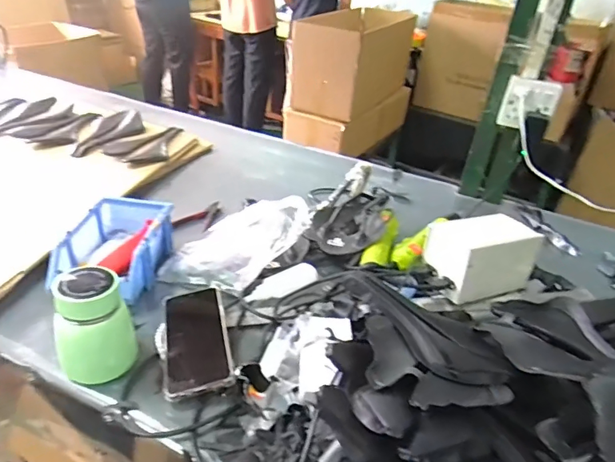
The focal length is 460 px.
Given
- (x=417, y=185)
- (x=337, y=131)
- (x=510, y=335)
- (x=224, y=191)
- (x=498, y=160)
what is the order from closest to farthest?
(x=510, y=335) → (x=498, y=160) → (x=417, y=185) → (x=224, y=191) → (x=337, y=131)

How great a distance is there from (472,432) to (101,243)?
0.597 meters

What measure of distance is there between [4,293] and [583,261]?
3.071ft

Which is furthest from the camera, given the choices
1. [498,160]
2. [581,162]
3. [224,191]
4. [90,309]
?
[581,162]

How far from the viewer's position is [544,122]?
0.822m

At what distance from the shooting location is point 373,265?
69.7 centimetres

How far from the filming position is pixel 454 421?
0.471 metres

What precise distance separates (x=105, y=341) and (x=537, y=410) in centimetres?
47.7

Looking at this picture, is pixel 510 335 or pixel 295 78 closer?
pixel 510 335

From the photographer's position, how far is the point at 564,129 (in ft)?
7.934

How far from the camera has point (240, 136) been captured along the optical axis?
1.169 m

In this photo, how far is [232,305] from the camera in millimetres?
660

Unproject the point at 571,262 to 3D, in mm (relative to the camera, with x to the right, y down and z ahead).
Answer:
(484, 58, 839)

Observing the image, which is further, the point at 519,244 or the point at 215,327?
the point at 519,244

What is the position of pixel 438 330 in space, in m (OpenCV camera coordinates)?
(0.168, 0.129, 0.589)

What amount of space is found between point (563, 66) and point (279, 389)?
753 millimetres

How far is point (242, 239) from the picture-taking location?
2.222 ft

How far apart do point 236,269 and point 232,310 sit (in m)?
0.063

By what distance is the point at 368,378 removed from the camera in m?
0.494

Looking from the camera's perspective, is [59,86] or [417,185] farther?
[59,86]

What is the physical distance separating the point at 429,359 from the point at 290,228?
0.252 metres

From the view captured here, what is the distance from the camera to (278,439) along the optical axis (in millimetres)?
478

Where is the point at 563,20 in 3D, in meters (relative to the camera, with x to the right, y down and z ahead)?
(0.443, -0.365, 0.791)
